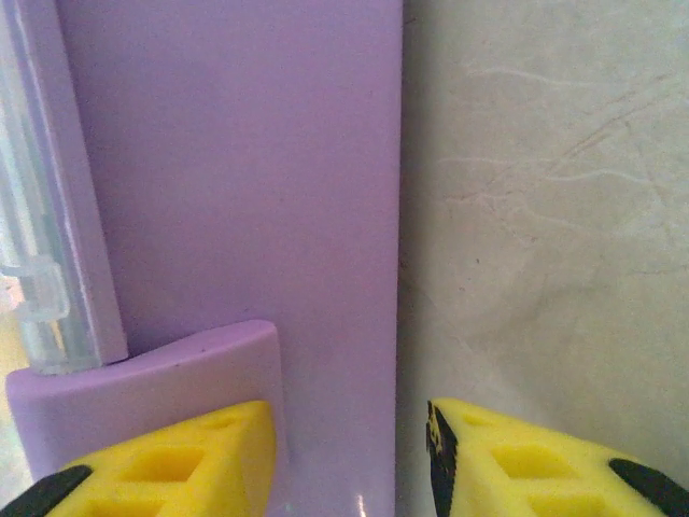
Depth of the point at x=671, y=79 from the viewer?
about 0.06 m
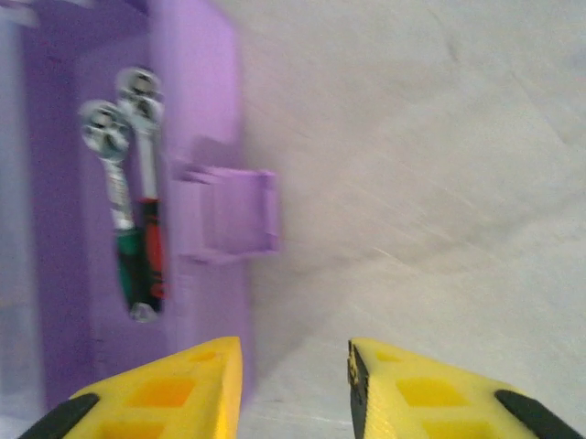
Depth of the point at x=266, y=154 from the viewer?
about 0.22 m
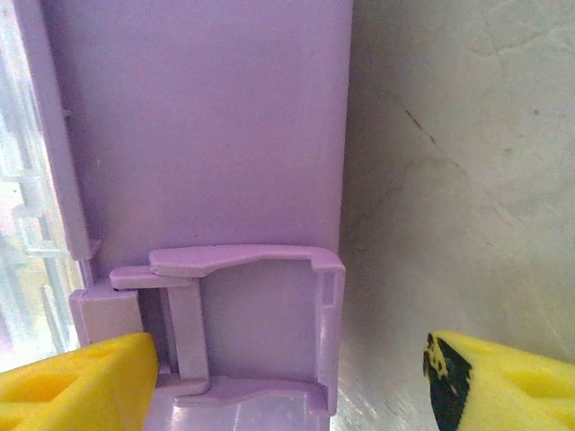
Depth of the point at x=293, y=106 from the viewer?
about 0.08 m
